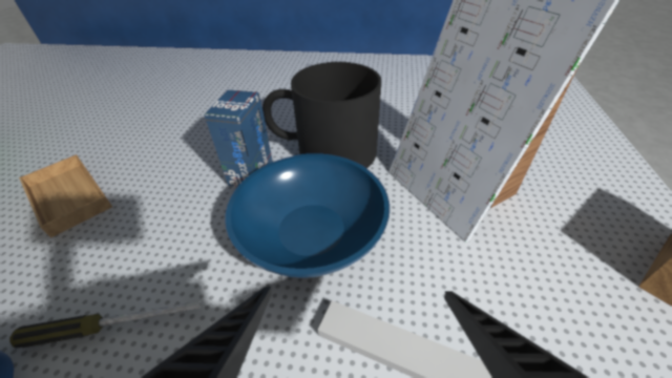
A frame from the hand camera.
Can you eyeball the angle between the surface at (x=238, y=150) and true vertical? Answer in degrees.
0
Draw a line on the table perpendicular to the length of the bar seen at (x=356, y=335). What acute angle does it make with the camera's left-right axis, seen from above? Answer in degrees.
65
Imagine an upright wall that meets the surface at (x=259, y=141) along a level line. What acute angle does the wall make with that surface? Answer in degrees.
0
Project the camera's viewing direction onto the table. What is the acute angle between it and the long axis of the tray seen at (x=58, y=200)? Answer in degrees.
43
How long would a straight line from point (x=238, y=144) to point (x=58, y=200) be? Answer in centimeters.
20.8
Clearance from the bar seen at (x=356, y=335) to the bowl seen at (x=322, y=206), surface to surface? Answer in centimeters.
2.0
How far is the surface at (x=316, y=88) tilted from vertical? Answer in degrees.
0
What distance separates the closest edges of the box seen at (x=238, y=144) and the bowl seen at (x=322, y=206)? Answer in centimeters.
1.3
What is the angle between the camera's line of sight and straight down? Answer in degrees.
47
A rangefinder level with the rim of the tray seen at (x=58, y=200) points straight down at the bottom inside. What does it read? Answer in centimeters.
1.3
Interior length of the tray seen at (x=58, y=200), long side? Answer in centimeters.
9.5
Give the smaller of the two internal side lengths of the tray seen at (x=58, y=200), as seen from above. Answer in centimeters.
5.2
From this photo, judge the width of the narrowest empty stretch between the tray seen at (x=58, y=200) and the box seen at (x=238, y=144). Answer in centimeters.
11.6
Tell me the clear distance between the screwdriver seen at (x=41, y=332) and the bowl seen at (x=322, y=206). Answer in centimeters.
4.6
